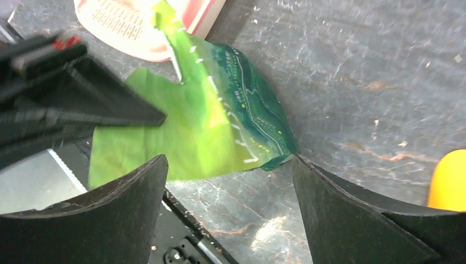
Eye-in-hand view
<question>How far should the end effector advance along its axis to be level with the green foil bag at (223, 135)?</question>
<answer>1.6 in</answer>
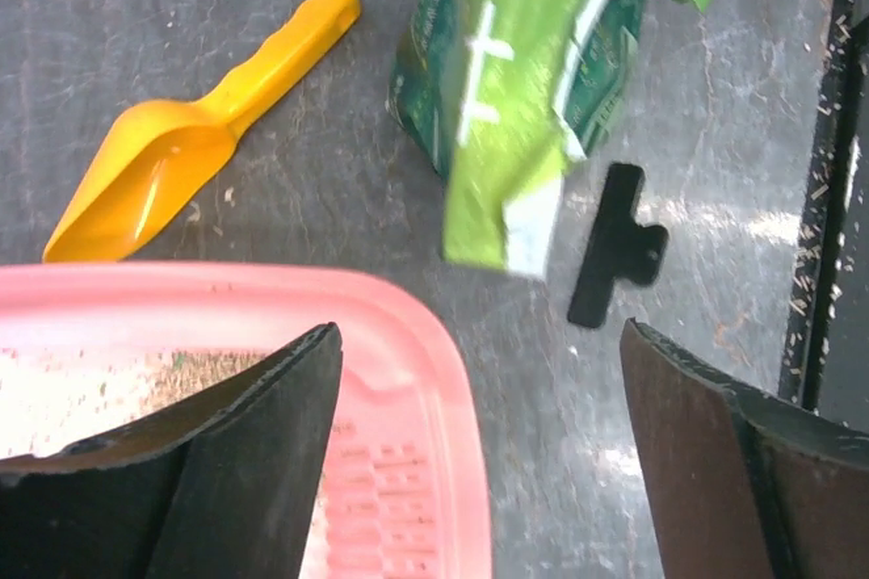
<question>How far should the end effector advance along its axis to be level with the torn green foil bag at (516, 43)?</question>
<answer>2.8 in</answer>
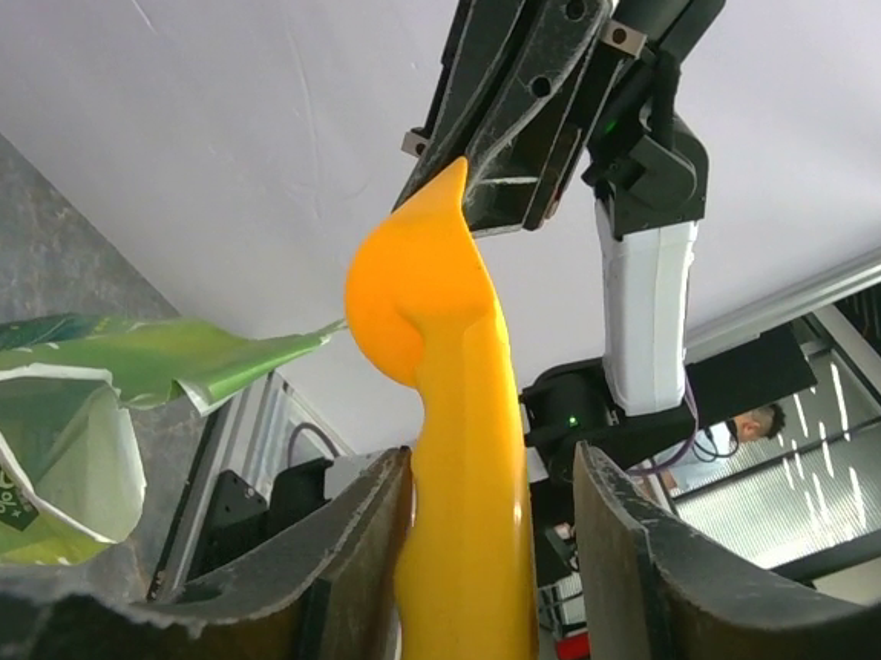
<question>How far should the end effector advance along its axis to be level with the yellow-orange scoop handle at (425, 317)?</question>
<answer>1.7 in</answer>
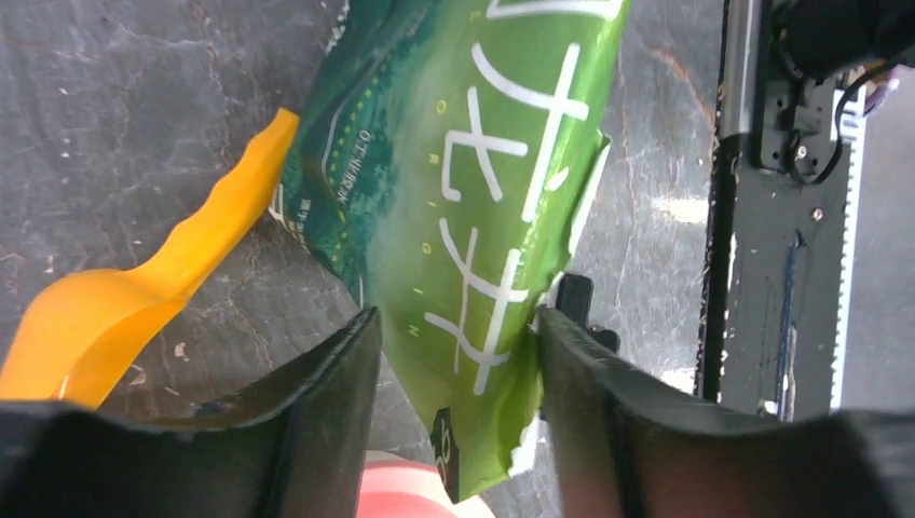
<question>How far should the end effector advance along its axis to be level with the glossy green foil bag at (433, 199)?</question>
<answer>0.7 in</answer>
